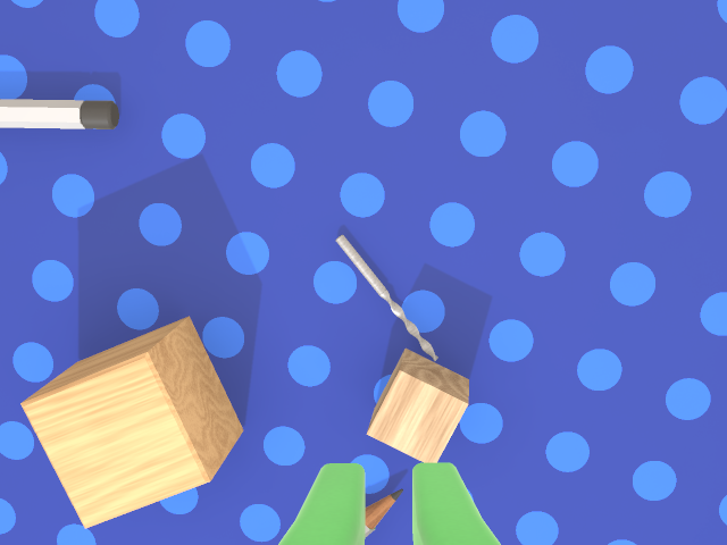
distance between the pencil at x=16, y=114 and the cube at x=419, y=408	192 mm
viewer distance to the pencil at x=16, y=114	374 mm
the cube at x=419, y=408 depth from viewpoint	360 mm
straight-line distance point x=84, y=538 to point x=128, y=517	23 mm
point x=128, y=517 depth (from camera)	416 mm
distance from camera to point x=226, y=260	387 mm
distance point x=67, y=295 to point x=226, y=260	69 mm
